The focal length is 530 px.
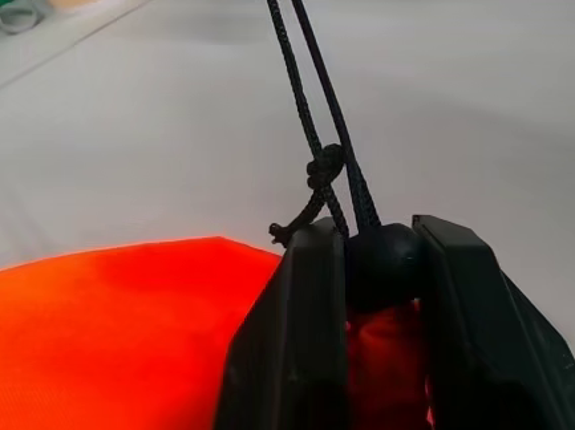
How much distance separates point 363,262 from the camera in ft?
0.28

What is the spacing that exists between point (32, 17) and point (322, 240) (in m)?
0.35

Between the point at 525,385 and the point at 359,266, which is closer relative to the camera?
the point at 525,385

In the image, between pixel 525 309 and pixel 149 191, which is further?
pixel 149 191

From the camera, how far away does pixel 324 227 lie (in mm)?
91

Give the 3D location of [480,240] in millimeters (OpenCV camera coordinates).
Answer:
(30, 4, 81)

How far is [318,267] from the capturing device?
0.251ft

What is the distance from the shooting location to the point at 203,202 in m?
0.17

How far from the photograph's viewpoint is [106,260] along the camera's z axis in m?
0.14

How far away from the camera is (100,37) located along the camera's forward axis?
1.010ft

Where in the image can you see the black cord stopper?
(383, 258)

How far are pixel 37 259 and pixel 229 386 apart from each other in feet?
0.43

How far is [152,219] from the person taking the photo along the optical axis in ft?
0.57

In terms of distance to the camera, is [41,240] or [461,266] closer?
[461,266]

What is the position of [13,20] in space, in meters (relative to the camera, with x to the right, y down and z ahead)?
(-0.183, -0.131, 0.357)

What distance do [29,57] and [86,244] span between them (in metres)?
0.19

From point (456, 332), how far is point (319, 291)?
0.02 m

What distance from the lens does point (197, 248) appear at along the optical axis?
13.6 centimetres
